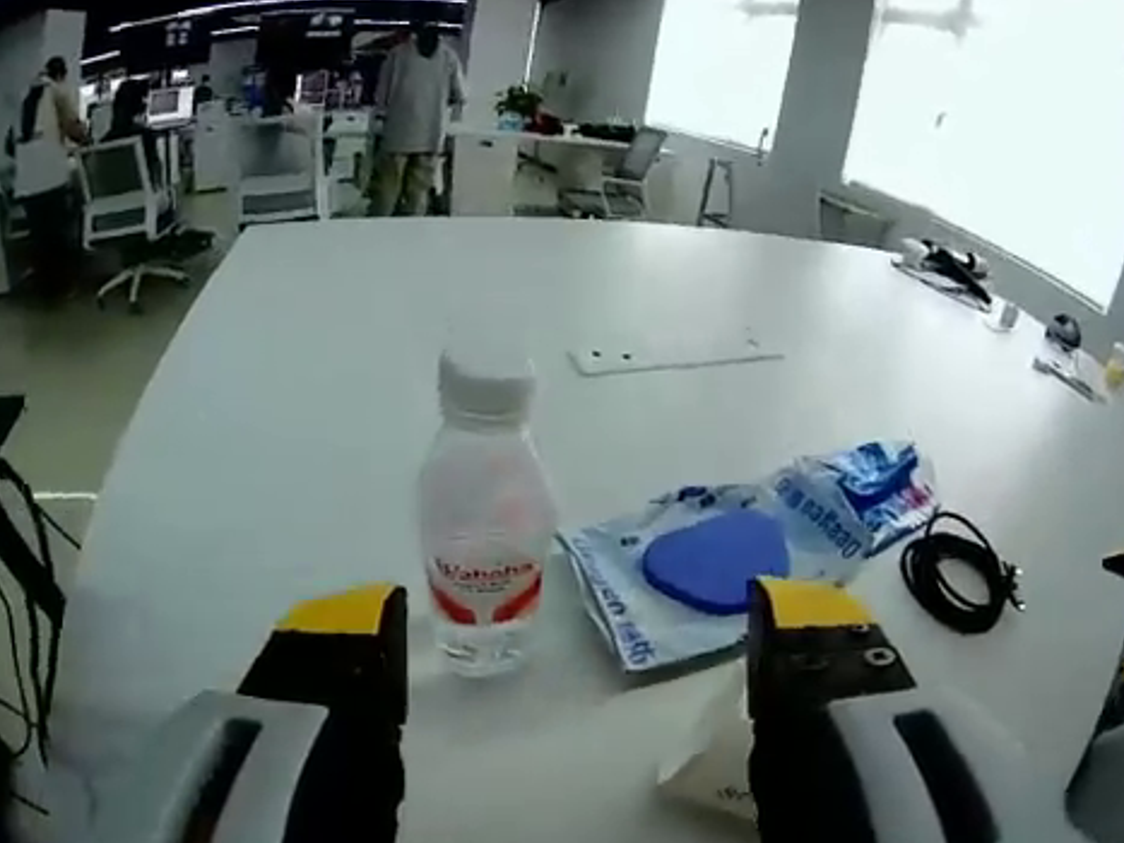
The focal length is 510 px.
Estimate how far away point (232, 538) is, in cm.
26.1
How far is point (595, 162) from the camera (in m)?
3.506
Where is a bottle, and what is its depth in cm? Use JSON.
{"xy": [484, 499], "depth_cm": 16.1}
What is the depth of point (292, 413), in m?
0.381
